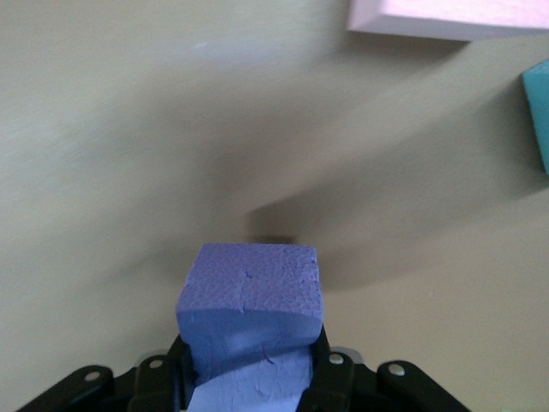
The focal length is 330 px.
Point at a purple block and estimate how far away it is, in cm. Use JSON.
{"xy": [250, 308], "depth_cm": 12.0}
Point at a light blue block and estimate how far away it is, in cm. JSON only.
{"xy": [534, 77], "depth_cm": 15.2}
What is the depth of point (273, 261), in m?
0.147
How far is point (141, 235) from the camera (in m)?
0.202
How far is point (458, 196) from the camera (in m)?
0.188
